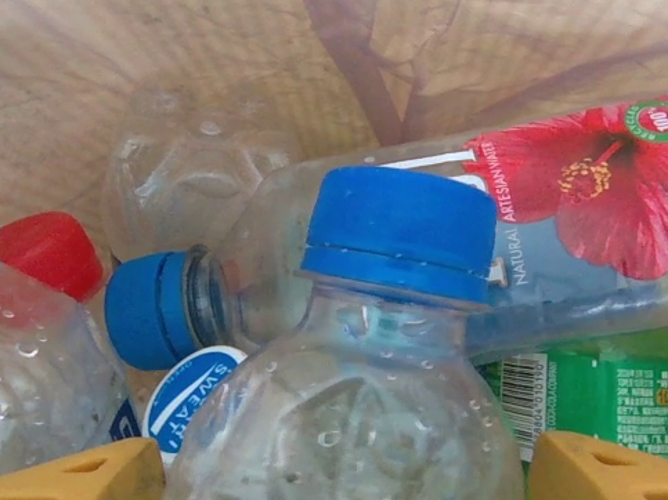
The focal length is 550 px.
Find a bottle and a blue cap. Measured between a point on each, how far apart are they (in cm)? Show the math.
Bottle: pixel (349, 463), depth ≈ 7.1 cm
Blue cap: pixel (394, 228), depth ≈ 8.1 cm
Difference in the image plane ≈ 3.2 cm
Depth difference = 8.1 − 7.1 = 1.0 cm
Total distance = √(difference in the image plane² + depth difference²) = √(3.2² + 1.0²) = 3.4 cm
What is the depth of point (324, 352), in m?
0.08
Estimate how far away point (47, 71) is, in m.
0.13
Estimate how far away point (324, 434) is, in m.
0.07
